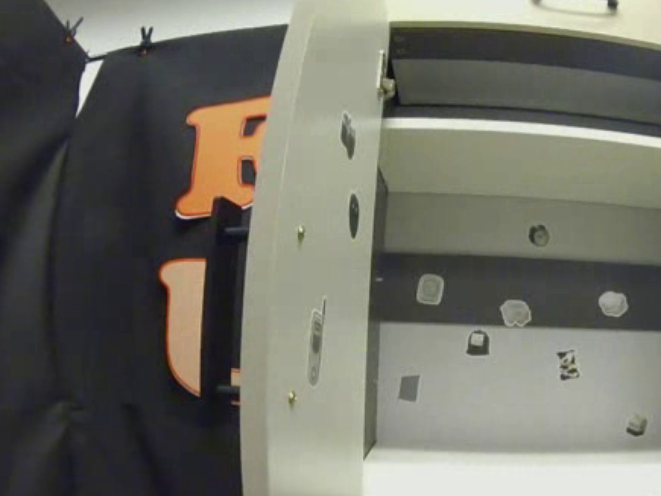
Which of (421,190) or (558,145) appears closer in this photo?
(558,145)

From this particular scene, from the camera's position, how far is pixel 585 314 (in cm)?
63.7

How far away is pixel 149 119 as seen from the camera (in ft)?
3.675

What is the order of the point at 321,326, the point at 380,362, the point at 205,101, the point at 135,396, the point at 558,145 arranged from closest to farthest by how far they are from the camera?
1. the point at 321,326
2. the point at 558,145
3. the point at 380,362
4. the point at 135,396
5. the point at 205,101

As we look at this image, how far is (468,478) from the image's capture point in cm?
46.8

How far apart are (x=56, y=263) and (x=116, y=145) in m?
0.349

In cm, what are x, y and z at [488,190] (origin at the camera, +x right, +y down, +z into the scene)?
(23.8, -10.5, 71.7)

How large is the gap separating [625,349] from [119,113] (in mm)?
1260

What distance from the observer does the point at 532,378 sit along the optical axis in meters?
0.630

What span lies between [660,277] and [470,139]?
0.393 m

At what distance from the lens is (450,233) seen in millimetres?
711

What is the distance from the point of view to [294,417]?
250 millimetres

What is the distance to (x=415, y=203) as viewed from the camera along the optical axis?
73.4 cm

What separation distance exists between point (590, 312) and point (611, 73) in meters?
0.432

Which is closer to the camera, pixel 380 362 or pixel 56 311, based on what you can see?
pixel 380 362

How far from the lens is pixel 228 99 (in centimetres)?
110.6

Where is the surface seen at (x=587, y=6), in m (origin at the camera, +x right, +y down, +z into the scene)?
(0.350, -0.433, 0.574)

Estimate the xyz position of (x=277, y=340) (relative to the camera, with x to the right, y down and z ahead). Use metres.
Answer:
(-0.027, 0.050, 0.235)

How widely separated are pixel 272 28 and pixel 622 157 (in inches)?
38.96

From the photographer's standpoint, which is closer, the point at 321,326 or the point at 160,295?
the point at 321,326

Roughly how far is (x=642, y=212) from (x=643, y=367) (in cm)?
28.3

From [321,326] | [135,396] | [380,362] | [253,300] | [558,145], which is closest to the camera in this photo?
[253,300]

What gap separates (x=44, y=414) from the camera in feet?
2.714
